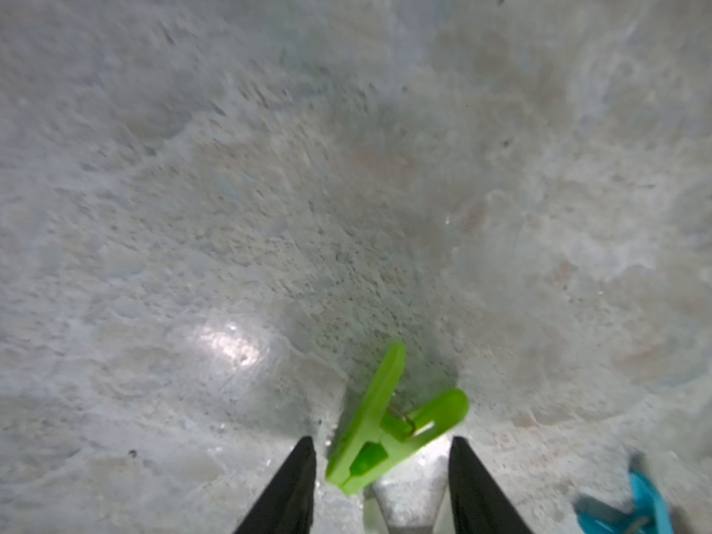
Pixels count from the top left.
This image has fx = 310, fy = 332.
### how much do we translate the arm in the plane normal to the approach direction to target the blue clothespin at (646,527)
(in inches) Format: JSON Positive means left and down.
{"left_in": -3.9, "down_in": 1.8}

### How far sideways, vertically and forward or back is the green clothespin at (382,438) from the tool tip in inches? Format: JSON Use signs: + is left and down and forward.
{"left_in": 0.0, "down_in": -0.1, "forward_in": 0.0}

